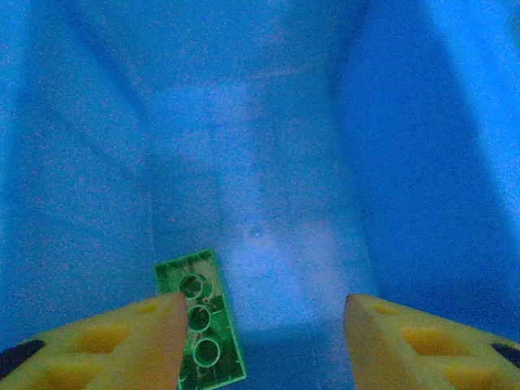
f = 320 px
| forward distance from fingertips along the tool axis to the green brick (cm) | 3.1 |
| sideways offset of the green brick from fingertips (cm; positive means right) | -2.4 |
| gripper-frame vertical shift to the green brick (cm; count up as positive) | -7.0 |
